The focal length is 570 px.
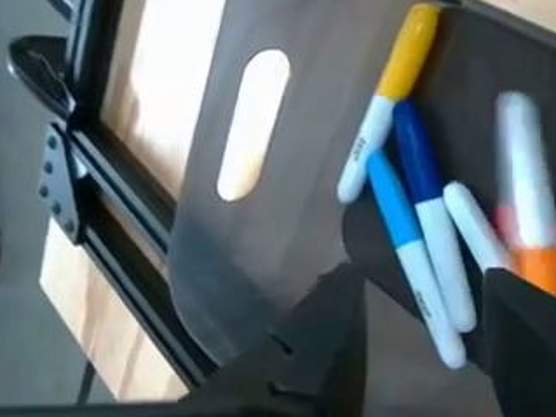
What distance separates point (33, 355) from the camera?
9.495 feet

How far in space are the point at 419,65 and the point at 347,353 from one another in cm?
15.9

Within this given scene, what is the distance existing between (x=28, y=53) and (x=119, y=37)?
71mm

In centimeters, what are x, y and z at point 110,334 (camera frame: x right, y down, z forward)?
(-11.8, 9.0, 43.7)

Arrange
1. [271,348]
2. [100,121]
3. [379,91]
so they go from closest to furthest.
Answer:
[271,348], [379,91], [100,121]

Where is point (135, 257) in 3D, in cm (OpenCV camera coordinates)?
(-8.7, 3.0, 37.4)

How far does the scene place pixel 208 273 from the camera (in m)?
0.33

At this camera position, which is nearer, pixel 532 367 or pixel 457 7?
pixel 532 367

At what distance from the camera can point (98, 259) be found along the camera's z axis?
0.39 metres

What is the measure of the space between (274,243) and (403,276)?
80mm

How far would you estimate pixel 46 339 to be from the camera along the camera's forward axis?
108.76 inches

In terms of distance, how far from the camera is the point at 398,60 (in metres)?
0.21

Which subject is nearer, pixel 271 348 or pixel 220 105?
pixel 271 348

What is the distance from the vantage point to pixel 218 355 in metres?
0.31

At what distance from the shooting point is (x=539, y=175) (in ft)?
0.60

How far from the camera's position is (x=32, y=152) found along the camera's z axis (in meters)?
2.64

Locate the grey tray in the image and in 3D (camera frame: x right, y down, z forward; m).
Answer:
(251, 238), at (-0.012, 0.015, 0.306)

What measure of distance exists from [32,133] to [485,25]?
8.757ft
